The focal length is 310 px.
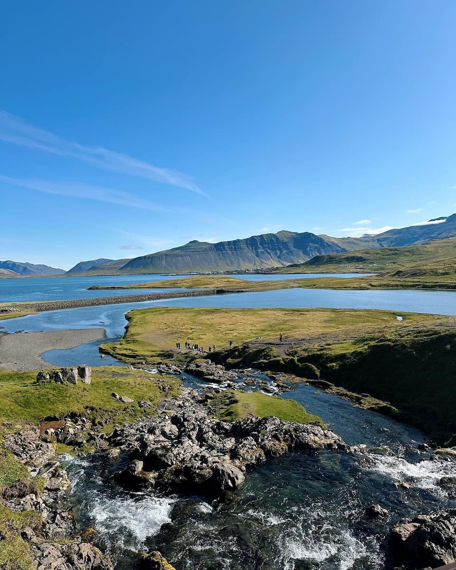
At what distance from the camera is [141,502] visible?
2900cm

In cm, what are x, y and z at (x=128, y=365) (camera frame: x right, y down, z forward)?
(-2511, 2010, 7794)

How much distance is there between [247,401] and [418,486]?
1029 inches

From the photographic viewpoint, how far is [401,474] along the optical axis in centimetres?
3316

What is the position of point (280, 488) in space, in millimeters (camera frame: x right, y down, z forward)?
(5247, 20348, 31031)

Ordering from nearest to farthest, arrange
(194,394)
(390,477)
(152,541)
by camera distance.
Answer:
(152,541)
(390,477)
(194,394)

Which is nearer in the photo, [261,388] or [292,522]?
[292,522]

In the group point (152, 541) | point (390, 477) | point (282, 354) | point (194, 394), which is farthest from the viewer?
point (282, 354)

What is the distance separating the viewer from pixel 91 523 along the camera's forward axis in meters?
26.1

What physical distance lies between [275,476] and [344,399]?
28.2 metres

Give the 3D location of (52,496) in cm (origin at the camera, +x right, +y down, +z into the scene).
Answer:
(-1607, 1939, 2850)

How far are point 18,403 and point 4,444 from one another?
956 cm

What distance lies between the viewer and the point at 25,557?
1867cm

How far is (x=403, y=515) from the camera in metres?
27.0

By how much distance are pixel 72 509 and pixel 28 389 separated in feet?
76.8

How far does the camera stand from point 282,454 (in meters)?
37.5

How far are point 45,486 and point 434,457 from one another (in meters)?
42.1

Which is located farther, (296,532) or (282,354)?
(282,354)

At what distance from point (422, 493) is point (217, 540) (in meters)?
20.4

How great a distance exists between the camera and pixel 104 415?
1764 inches

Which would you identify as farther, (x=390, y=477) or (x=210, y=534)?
(x=390, y=477)

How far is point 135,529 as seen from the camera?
2567cm

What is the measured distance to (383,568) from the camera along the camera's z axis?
21984 millimetres
